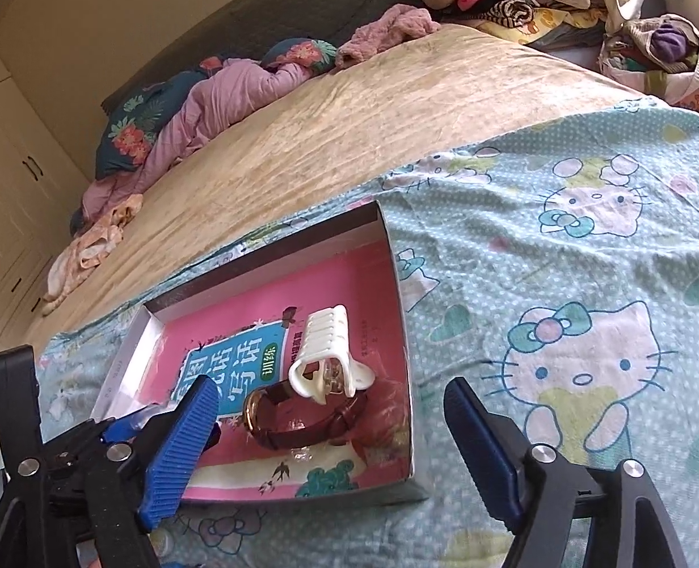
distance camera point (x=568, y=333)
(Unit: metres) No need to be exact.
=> About 0.16 metres
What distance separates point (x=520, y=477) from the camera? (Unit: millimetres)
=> About 65 millimetres
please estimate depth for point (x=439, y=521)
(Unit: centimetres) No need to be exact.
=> About 13 centimetres
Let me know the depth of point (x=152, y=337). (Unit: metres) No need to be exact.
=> About 0.36 metres
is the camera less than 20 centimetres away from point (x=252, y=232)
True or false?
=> False
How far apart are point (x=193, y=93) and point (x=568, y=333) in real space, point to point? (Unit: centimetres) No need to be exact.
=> About 155 centimetres
